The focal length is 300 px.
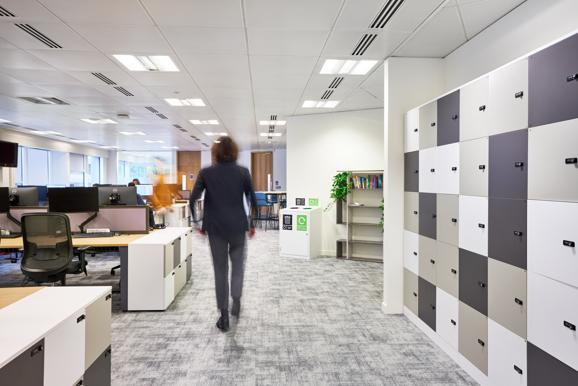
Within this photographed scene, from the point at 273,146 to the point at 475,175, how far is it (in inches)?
394

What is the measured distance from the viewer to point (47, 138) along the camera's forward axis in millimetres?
9484

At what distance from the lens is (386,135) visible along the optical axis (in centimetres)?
323

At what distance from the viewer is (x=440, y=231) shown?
8.36ft

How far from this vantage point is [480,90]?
205cm

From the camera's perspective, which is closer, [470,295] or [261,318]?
[470,295]

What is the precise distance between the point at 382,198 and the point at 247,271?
9.04ft

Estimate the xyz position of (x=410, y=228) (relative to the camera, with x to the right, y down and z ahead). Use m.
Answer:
(1.27, 0.37, 3.09)

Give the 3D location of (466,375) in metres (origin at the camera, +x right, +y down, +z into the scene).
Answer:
(1.27, 1.30, 2.11)

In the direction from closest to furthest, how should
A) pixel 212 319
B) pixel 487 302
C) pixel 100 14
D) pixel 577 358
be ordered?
pixel 577 358, pixel 487 302, pixel 100 14, pixel 212 319

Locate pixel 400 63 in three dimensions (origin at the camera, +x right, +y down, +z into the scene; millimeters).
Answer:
(1224, -1412, 3238)

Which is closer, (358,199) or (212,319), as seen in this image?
(212,319)

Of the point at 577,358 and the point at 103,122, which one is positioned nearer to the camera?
the point at 577,358

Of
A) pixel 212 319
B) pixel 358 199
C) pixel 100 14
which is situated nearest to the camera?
pixel 100 14

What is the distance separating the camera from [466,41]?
285 centimetres

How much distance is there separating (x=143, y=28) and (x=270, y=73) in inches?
60.9

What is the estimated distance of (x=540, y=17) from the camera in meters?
2.06

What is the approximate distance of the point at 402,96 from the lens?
3.21 metres

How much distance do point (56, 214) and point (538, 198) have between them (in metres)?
3.79

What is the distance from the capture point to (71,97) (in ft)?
15.9

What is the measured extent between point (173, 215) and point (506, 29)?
7.14 metres

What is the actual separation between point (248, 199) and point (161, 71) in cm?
220

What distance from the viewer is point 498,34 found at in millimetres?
2447
